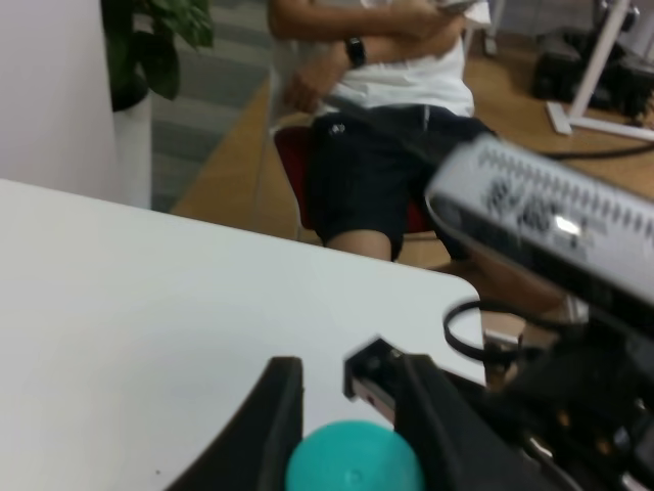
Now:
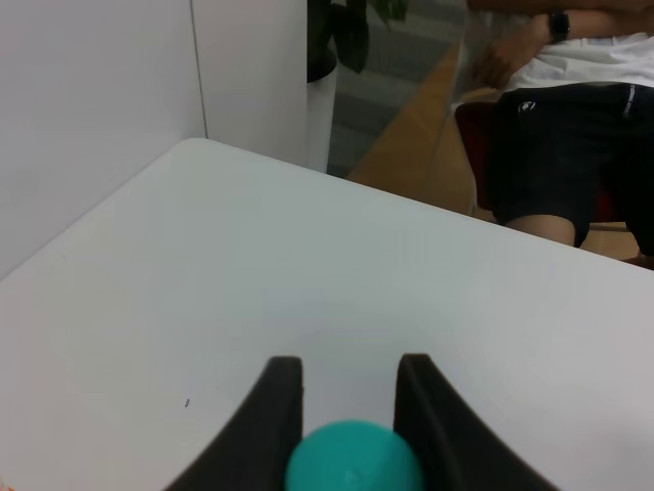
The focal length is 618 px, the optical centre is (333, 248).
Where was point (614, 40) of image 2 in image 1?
[408, 64]
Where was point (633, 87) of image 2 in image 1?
[427, 107]
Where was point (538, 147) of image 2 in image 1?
[350, 167]
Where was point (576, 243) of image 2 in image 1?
[393, 255]
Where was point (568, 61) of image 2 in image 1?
[369, 86]
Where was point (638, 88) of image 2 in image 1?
[432, 108]
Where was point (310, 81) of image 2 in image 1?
[118, 108]
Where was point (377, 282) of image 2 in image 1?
[188, 315]
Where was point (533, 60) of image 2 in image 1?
[338, 85]
